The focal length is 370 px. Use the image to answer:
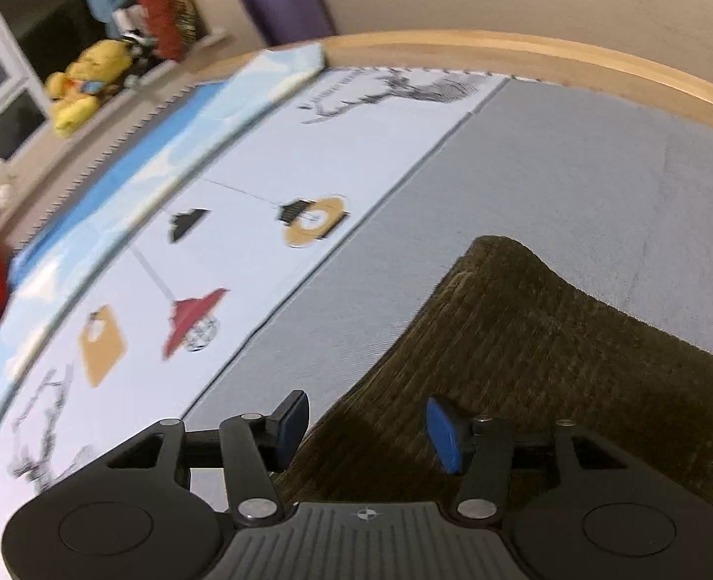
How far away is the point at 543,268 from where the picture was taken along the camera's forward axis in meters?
0.180

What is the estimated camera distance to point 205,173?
44.8cm

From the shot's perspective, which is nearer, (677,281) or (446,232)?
(677,281)

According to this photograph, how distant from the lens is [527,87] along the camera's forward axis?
33.0cm

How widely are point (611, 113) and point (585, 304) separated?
24.3cm

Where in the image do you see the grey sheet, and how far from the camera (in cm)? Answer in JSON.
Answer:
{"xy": [595, 177], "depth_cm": 22.6}

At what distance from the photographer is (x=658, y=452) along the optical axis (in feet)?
0.355

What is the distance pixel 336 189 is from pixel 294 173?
0.068 metres

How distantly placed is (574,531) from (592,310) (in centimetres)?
14.6

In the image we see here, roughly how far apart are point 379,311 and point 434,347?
0.176 ft

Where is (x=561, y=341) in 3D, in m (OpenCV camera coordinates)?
(0.098, 0.023, 0.157)

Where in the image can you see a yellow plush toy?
(83, 88)

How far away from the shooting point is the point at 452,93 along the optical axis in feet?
1.187

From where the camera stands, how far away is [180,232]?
37.2cm

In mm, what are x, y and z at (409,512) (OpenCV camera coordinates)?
(9, 37, 54)

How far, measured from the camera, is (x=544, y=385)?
148mm

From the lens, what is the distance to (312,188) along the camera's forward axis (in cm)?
32.7

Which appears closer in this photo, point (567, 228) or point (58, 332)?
point (567, 228)

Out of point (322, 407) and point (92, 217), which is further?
point (92, 217)
